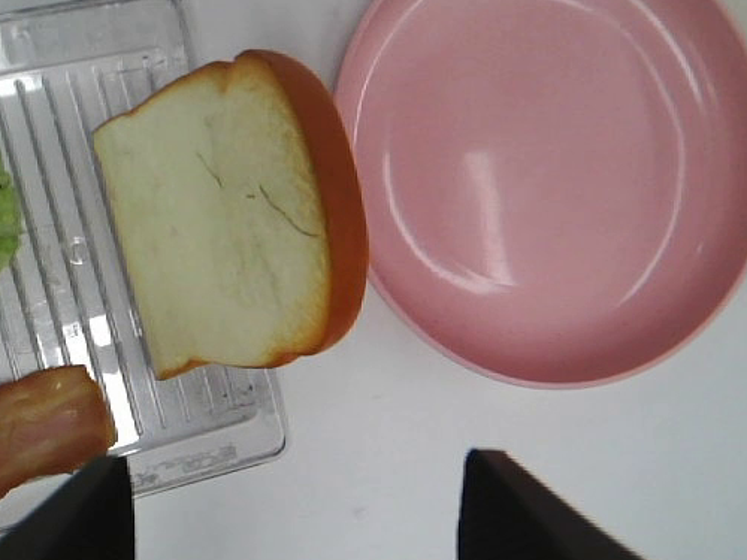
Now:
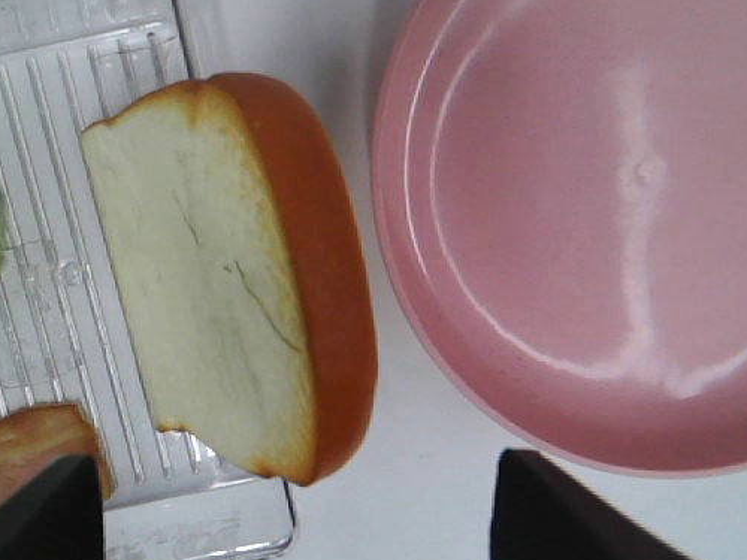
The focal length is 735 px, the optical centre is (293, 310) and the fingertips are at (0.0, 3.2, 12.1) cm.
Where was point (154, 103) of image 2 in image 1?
[183, 85]
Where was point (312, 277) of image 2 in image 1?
[328, 180]
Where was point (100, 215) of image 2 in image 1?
[108, 199]
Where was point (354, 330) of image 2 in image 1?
[354, 222]
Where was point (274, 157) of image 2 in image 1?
[297, 99]
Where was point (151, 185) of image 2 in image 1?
[174, 153]
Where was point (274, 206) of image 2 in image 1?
[299, 132]
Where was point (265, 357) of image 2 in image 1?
[284, 255]
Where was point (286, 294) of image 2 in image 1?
[308, 196]
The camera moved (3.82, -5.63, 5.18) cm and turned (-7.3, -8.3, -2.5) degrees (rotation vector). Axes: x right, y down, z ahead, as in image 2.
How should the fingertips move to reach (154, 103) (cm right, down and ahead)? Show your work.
Match in image 1: (183, 85)
Lens distortion: small
Without the rotation = (183, 85) rotated by (7.3, 8.3, 2.5) degrees = (300, -22)
Parallax in x = 300 − 154 = 146 px
Pixels from centre = 300 − 293 = 7 px
Depth = (focal length × move right − pixels from centre × move ahead) ÷ parallax = (735 × 3.82 − 7 × 5.18) ÷ 146 = (2807.7 − 36.26) ÷ 146 = 2771.44 ÷ 146 = 19.0 cm
Right of the camera = (x − centre x) × depth ÷ focal length = (154 − 293) × 19.0 ÷ 735 = -3.6 cm
Down from the camera = (y − centre y) × depth ÷ focal length = (103 − 310) × 19.0 ÷ 735 = -5.4 cm
From the fingertips = (right, down, depth) − fingertips = (-3.6, -5.4, 19.0) − (0.0, 3.2, 12.1) = (-3.6, -8.6, 6.9) cm
If I closed now, would that point be between the fingertips? no
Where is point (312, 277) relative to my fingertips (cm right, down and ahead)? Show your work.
Match in image 1: (328, 180)
Lens distortion: small
Without the rotation = (328, 180) rotated by (7.3, 8.3, 2.5) degrees = (447, 81)
Parallax in y = 81 − 277 = -196 px
Pixels from centre = 81 − 310 = -229 px
Depth = (focal length × move down − pixels from centre × move ahead) ÷ parallax = (735 × (-5.63) − (-229) × 5.18) ÷ (-196) = (-4138.05 − (-1186.22)) ÷ (-196) = -2951.83 ÷ (-196) = 15.1 cm
Right of the camera = (x − centre x) × depth ÷ focal length = (312 − 293) × 15.1 ÷ 735 = 0.4 cm
Down from the camera = (y − centre y) × depth ÷ focal length = (277 − 310) × 15.1 ÷ 735 = -0.7 cm
From the fingertips = (right, down, depth) − fingertips = (0.4, -0.7, 15.1) − (0.0, 3.2, 12.1) = (0.4, -3.9, 3.0) cm
If I closed now, would that point be between the fingertips? no
